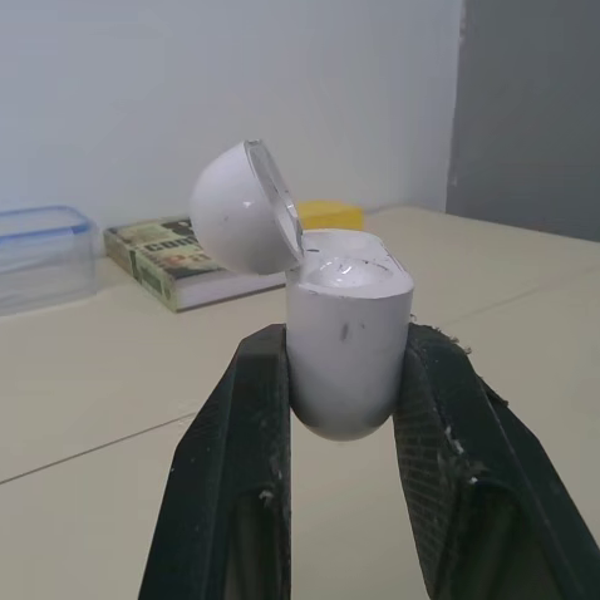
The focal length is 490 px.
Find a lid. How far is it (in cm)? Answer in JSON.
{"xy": [246, 226], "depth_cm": 7.2}
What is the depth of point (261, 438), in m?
0.064
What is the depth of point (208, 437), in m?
0.066
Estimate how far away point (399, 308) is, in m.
0.076
